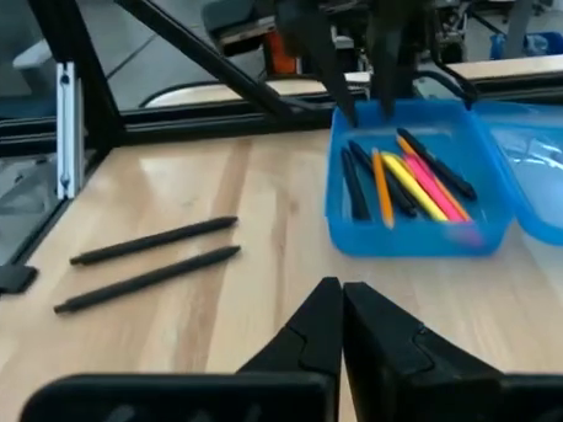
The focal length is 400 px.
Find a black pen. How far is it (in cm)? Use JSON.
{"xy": [118, 289], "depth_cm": 30.5}
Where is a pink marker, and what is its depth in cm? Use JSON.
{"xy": [424, 176], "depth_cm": 36.7}
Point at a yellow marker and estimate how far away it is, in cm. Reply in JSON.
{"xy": [393, 164], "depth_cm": 38.6}
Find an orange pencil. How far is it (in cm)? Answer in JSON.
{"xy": [386, 207], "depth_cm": 34.3}
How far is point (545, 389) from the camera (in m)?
0.035
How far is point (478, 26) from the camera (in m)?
3.225
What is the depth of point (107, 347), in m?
0.270
